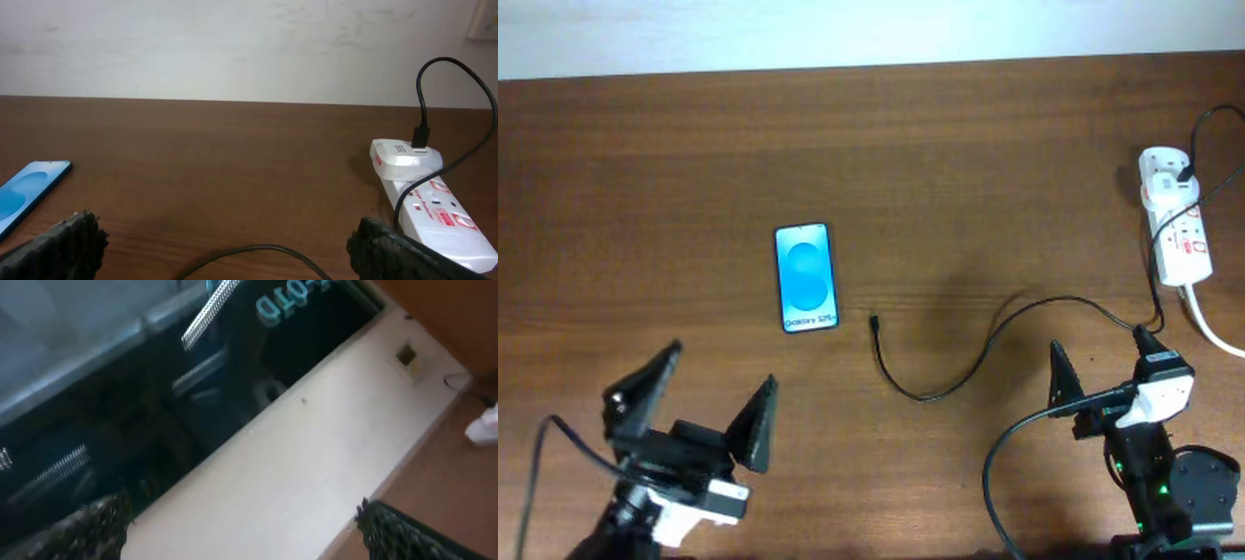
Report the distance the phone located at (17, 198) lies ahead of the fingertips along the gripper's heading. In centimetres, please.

About 21.6 cm along the axis.

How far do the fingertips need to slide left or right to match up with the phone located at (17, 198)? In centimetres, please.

For the phone located at (17, 198): 28.9 cm to the left.

